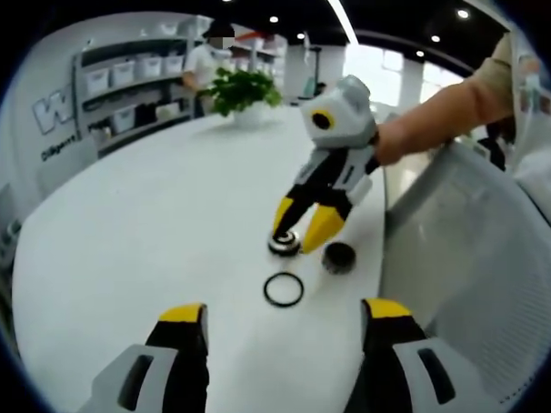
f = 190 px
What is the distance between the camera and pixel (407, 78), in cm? 310.4 centimetres.
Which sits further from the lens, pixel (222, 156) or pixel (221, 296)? Pixel (222, 156).
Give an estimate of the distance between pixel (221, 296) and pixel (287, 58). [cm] 542.2 centimetres.
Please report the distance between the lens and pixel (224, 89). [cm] 69.4 centimetres.
